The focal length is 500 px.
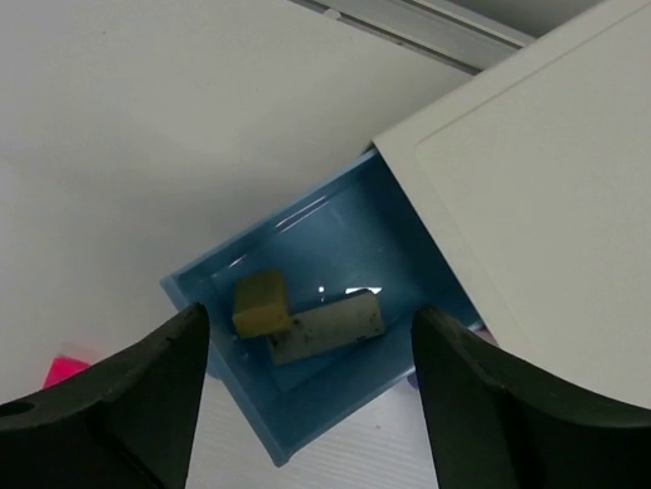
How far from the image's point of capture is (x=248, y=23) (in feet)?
1.084

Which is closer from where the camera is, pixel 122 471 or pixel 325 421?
pixel 122 471

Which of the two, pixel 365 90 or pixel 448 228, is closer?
pixel 448 228

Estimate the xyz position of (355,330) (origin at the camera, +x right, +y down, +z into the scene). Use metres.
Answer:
(0.014, 0.039, 0.226)

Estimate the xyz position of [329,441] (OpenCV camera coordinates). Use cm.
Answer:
(0.2, 12.6, 31.6)

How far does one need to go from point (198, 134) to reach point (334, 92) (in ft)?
0.311

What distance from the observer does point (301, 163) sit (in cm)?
32.8

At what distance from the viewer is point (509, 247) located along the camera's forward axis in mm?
171

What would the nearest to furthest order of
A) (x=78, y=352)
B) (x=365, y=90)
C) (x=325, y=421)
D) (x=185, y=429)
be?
(x=185, y=429) < (x=325, y=421) < (x=78, y=352) < (x=365, y=90)

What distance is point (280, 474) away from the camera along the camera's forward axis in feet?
1.020

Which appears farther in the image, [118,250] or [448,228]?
[118,250]

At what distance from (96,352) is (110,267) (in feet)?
0.173

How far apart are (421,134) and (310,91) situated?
0.594 feet

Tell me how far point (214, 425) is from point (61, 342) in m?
0.108

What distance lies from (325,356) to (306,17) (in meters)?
0.231

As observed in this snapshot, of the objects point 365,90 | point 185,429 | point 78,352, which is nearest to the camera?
point 185,429

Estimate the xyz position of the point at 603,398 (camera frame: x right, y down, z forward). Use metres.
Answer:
(0.045, 0.025, 0.081)

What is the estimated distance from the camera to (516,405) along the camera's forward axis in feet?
0.248

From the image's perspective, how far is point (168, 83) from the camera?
0.321m

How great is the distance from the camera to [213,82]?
1.066 ft

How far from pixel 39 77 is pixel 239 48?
129mm

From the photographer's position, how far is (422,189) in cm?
16.8

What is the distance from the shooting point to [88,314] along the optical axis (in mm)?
305
